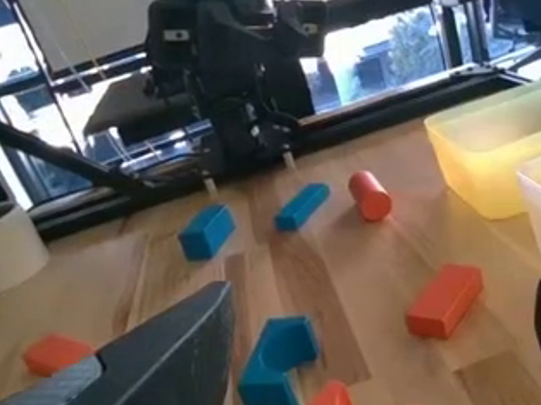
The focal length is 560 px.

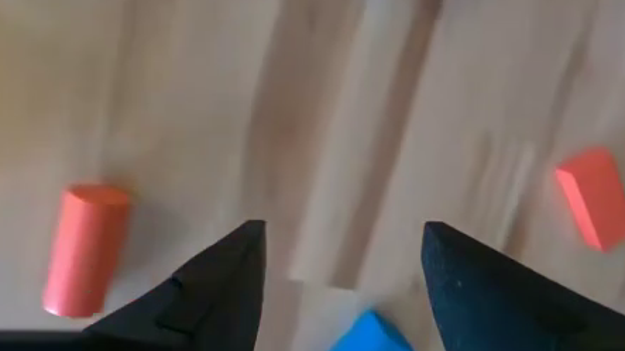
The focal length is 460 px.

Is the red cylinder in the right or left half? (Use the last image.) left
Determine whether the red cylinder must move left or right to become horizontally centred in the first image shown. left
